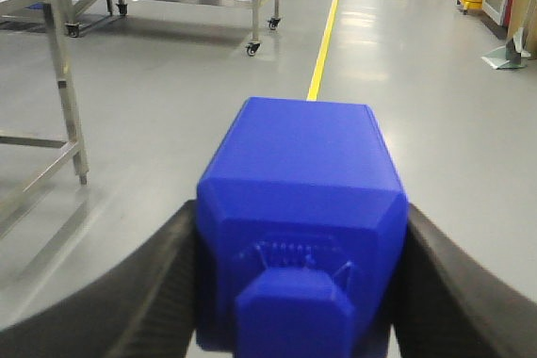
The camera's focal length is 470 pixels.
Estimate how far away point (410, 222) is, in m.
0.106
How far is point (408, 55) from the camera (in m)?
3.508
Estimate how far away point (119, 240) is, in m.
1.582
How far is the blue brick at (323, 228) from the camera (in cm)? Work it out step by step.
Real size: about 4.5 cm
Endpoints: (196, 228), (406, 228)
Apparent size = 406 - 196 = 210 px
Depth = focal length * real size / apparent size = 470 * 4.5 / 210 = 10.1 cm
